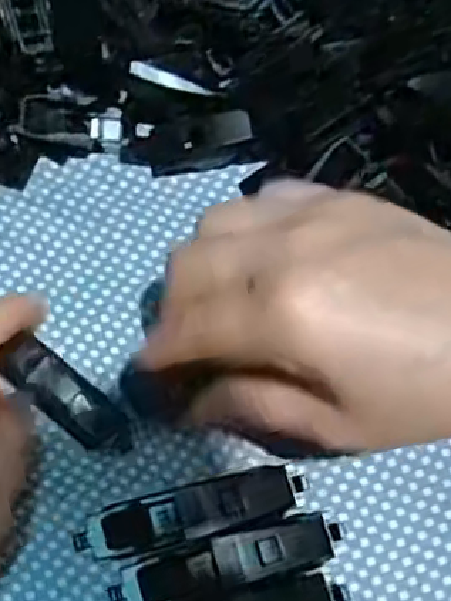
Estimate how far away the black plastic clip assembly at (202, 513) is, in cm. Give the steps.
Edge pixels: (74, 545), (302, 481)
Physical size ~ 8.2 cm
Size in pixels = sqrt((302 - 74)**2 + (545 - 481)**2) = 237 px
Focal length ~ 840 px
Depth = focal length * physical size / size in pixels = 840 * 8.2 / 237 = 29.1 cm
